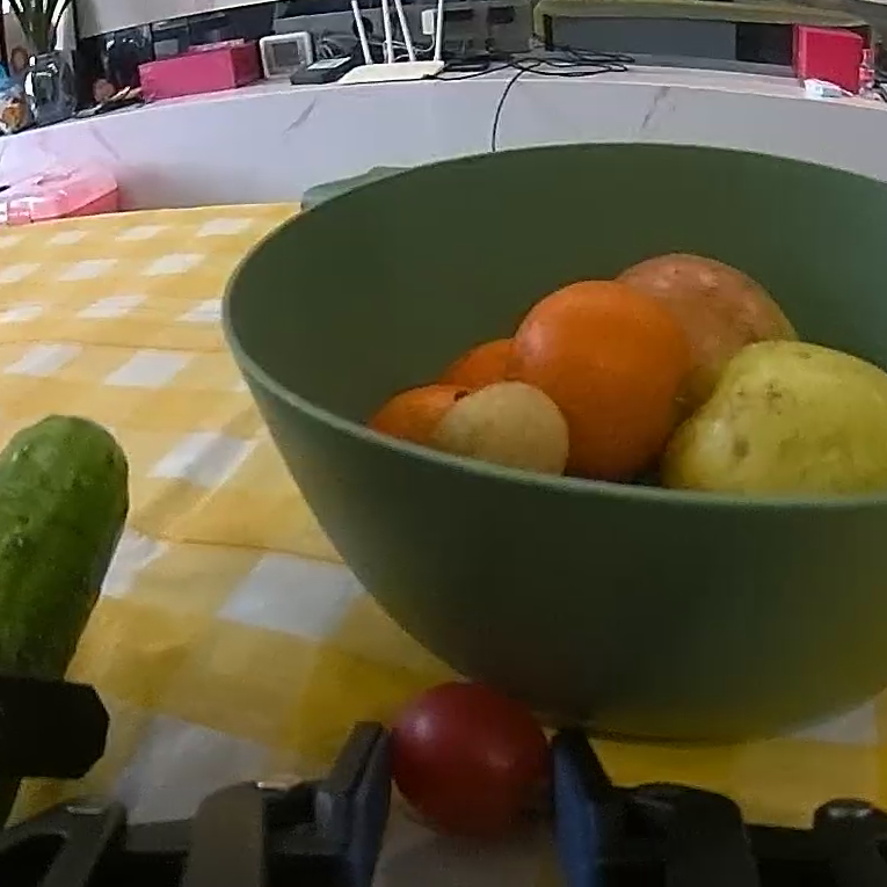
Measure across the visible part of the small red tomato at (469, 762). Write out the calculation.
Physical span ≈ 2.7 cm
Edge pixels: (469, 683), (469, 838)
Span in the image = 838 - 683 = 155 px
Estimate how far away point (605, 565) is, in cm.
11.6
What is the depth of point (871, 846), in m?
0.080
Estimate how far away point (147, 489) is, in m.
0.259
